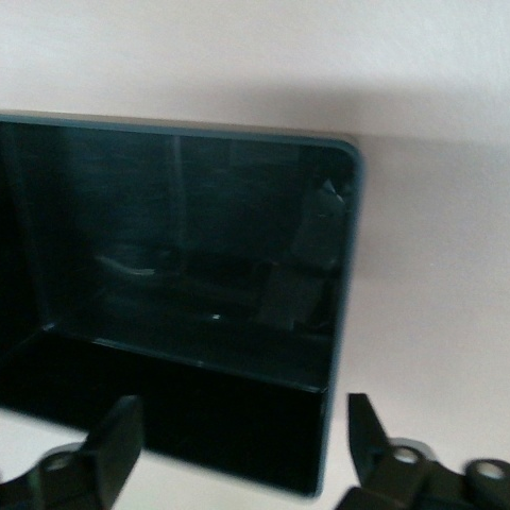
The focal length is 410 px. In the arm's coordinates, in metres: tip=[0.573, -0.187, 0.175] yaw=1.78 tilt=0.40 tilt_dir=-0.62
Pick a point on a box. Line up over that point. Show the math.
Box: pixel (141, 266)
Where the gripper would land: (321, 253)
Gap right in the picture ≈ -0.163 m
Gap up in the picture ≈ -0.030 m
Picture right, in the arm's axes = (cos(yaw), sin(yaw)) = (cos(1.78), sin(1.78)) = (-0.208, 0.978)
Picture up, in the arm's axes = (-sin(yaw), cos(yaw)) = (-0.978, -0.208)
Move = gap right * picture right + gap up * picture up = -0.163 * (-0.208, 0.978) + (-0.030) * (-0.978, -0.208) = (0.063, -0.153) m
Goal = tip + move = (0.573, -0.187) + (0.063, -0.153) = (0.636, -0.340) m
Length of the move = sqrt(0.063^2 + (-0.153)^2) = 0.165 m
Lined up to begin with (within 0.02 m)? 0.165 >= 0.02, so no
